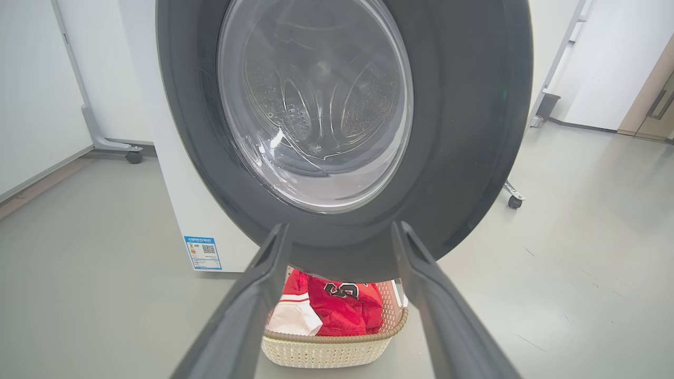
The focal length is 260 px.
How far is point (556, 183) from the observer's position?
1.316 metres

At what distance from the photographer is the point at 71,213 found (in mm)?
756

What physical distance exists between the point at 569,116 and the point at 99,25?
3.601 meters

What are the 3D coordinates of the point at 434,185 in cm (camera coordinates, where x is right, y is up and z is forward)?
(9.3, 0.0, 25.3)

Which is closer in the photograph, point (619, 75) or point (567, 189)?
point (567, 189)

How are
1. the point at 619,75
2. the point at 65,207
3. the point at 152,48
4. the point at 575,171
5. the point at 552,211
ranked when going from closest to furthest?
the point at 152,48, the point at 65,207, the point at 552,211, the point at 575,171, the point at 619,75

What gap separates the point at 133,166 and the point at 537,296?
1439 mm

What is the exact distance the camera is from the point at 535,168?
1474 mm

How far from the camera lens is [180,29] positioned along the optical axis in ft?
1.028

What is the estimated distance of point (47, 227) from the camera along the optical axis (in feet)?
2.293

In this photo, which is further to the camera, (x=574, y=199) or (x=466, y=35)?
(x=574, y=199)

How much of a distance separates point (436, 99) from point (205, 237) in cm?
52.7

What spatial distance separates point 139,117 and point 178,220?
70.4cm

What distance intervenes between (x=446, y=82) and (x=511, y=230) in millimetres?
909

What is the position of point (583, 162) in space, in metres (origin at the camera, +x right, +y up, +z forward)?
(1.608, 0.153, 1.666)

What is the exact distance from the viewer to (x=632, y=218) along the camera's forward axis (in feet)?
3.582

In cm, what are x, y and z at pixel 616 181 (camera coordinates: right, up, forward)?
(160.8, 2.9, 144.8)

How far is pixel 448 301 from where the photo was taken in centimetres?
7.0

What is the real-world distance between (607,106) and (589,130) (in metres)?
0.285

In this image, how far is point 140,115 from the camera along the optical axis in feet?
3.181

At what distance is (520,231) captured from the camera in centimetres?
91.9

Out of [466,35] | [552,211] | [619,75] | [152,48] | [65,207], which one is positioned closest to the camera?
[466,35]

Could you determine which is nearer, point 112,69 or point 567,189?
point 112,69
